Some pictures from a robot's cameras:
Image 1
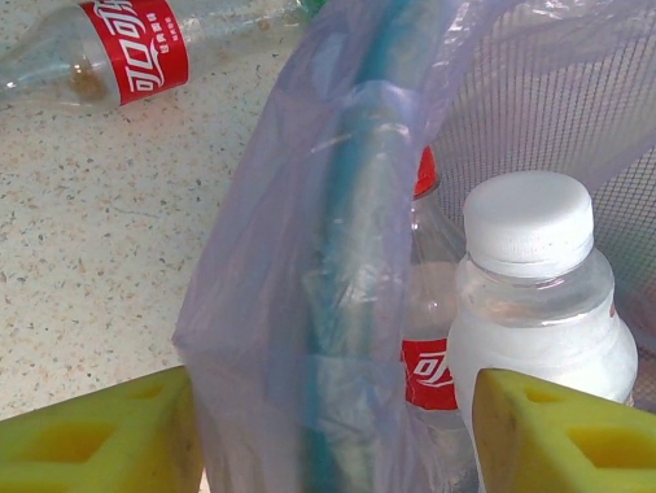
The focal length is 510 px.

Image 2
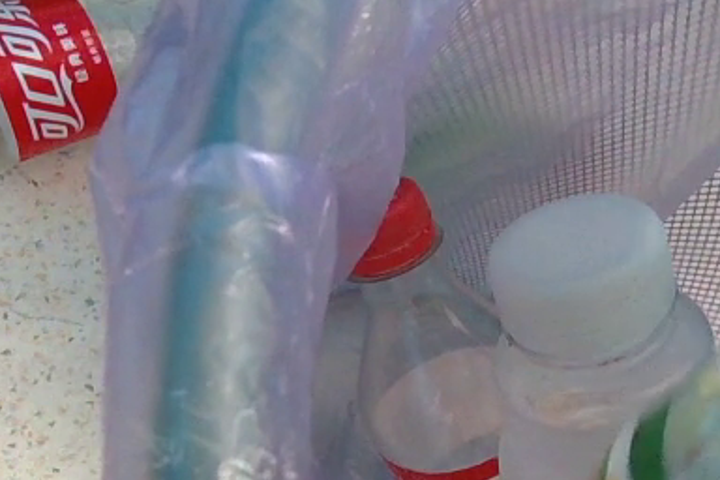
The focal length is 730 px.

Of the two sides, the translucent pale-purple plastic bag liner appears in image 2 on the left.
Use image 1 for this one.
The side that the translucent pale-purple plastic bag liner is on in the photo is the right.
